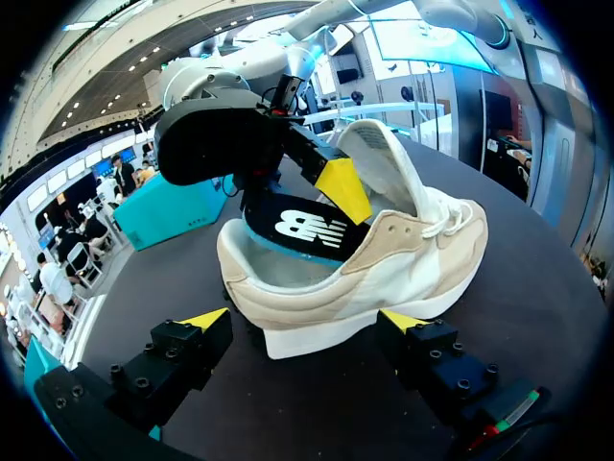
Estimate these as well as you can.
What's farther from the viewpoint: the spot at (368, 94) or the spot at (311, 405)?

the spot at (368, 94)

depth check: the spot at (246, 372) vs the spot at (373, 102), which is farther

the spot at (373, 102)

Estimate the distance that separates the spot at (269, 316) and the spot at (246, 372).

approx. 9 cm

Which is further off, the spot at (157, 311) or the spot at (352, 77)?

the spot at (352, 77)

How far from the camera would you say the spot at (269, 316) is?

approx. 13 cm

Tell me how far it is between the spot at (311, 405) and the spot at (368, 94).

approx. 605 cm

